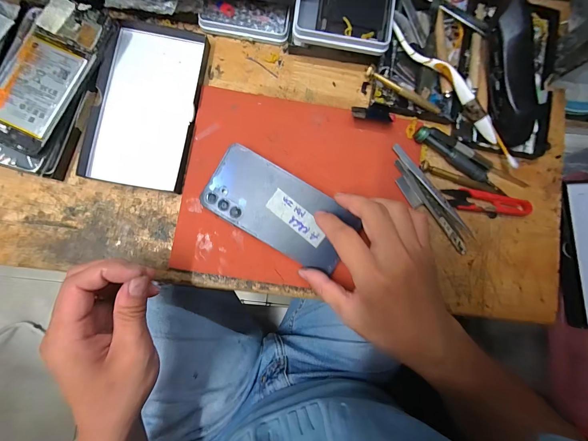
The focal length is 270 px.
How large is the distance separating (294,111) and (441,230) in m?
0.21

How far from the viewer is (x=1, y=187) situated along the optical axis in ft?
0.94

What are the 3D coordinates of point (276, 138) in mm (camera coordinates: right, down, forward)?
(-19, -91, 301)

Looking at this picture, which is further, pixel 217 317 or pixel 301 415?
pixel 217 317

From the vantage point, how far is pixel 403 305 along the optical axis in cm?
20.9

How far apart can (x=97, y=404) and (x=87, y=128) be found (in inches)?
10.16

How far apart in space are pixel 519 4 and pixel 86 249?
49.1 centimetres

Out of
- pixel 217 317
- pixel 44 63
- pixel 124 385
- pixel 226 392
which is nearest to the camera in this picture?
pixel 124 385

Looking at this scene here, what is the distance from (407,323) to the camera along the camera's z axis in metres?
0.21

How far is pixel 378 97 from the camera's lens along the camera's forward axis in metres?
0.31

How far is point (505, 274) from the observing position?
30.4 cm

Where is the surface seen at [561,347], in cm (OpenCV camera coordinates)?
(33.0, 15.7, 33.3)

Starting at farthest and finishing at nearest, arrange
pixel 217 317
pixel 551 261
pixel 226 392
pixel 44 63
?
1. pixel 217 317
2. pixel 226 392
3. pixel 551 261
4. pixel 44 63

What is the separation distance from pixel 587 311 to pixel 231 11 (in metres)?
0.52

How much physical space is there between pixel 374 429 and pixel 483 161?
0.987ft

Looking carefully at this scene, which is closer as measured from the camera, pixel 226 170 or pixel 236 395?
pixel 226 170

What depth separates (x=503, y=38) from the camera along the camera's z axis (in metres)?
0.27

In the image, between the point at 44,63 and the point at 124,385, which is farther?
the point at 44,63

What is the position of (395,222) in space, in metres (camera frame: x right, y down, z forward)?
(0.087, 0.002, 0.232)

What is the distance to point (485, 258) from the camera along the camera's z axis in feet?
1.00

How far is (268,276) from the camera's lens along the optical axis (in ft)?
0.96

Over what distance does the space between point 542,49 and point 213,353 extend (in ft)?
1.84

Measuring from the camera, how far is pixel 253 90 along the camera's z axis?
306 millimetres
